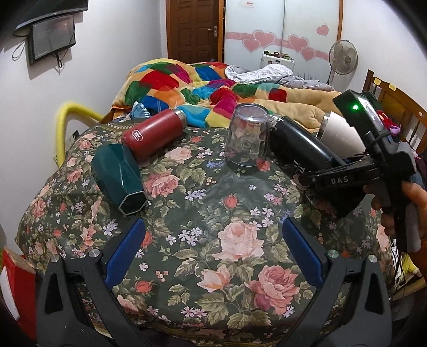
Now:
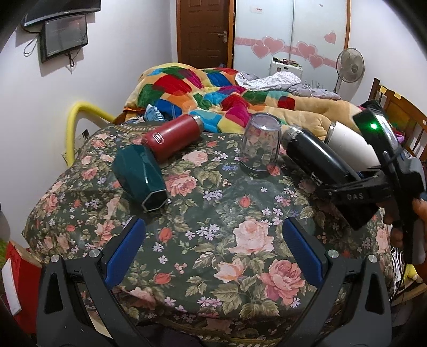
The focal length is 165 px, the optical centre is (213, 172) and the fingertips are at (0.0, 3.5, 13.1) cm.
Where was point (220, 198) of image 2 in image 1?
[203, 199]
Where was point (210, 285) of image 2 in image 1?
[194, 294]
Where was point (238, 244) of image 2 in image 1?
[223, 249]
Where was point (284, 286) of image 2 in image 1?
[275, 295]
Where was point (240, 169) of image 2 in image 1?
[226, 165]
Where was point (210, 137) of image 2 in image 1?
[194, 132]
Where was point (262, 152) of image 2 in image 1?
[249, 146]
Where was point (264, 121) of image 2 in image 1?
[250, 112]
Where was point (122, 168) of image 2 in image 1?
[99, 169]
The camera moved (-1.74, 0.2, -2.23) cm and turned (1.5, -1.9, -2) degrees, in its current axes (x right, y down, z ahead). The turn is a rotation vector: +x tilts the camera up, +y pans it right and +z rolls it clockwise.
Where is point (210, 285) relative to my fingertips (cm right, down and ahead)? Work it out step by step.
Match in image 1: (194, 294)
Lens distortion: too large to triangulate
Estimated depth: about 16.0 cm
Right of the camera: about -0.4 cm
Down from the camera: about 13.4 cm
From the fingertips = (right, down, depth) - fingertips = (-0.4, 13.4, 16.0) - (0.0, 3.5, 13.1) = (-0.4, 9.9, 2.9) cm
If I closed now, would that point be between the fingertips? no
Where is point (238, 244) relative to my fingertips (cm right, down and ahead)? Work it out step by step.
Match in image 1: (223, 249)
Lens distortion: too large to triangulate
Estimated depth: about 19.6 cm
Right of the camera: about 3.2 cm
Down from the camera: about 9.3 cm
From the fingertips = (right, down, depth) - fingertips = (3.2, 9.3, 19.6) - (0.0, 3.5, 13.1) = (3.2, 5.8, 6.5) cm
If I closed now, would that point be between the fingertips? no
